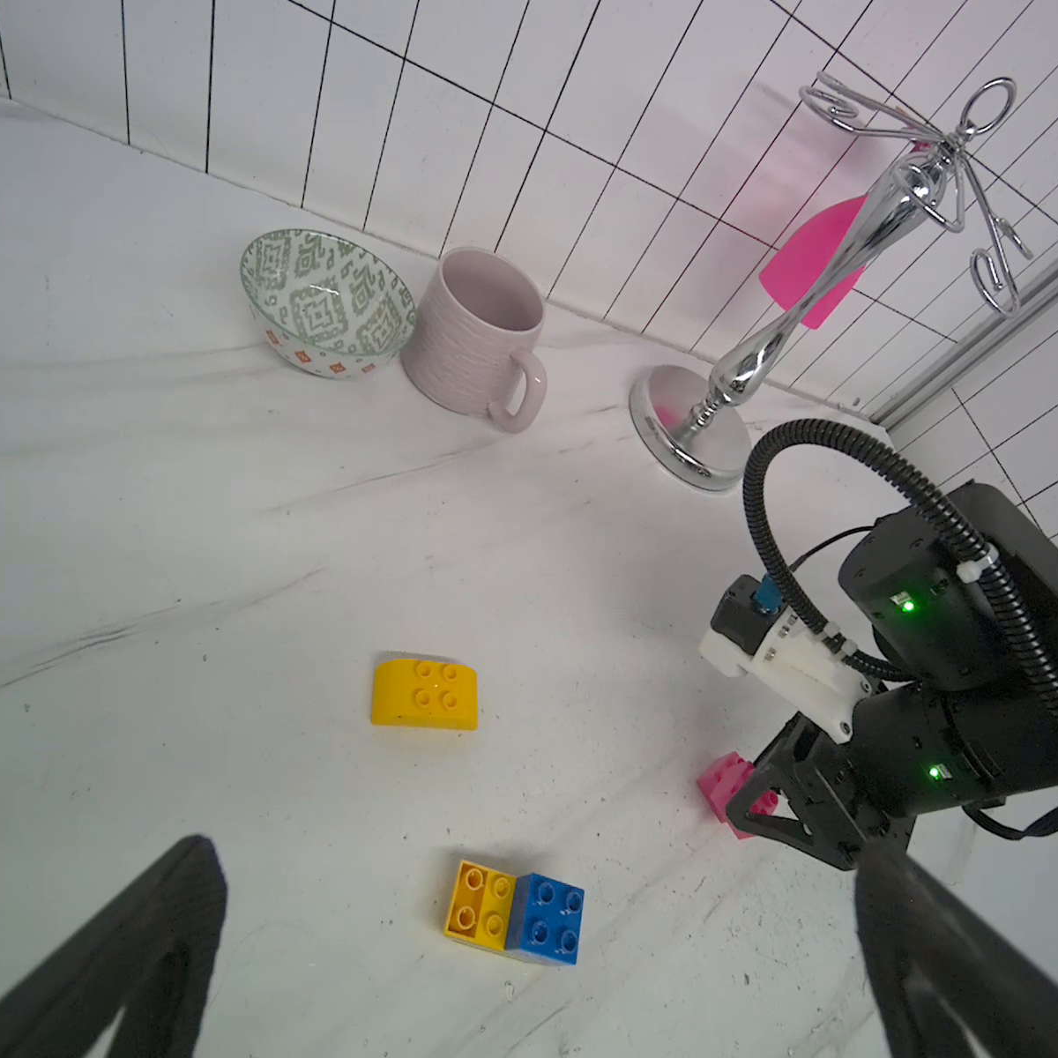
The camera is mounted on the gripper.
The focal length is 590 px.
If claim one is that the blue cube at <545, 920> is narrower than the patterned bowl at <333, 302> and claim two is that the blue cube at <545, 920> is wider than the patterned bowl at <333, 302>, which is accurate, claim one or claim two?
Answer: claim one
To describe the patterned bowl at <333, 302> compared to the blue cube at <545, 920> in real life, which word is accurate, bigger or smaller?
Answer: bigger
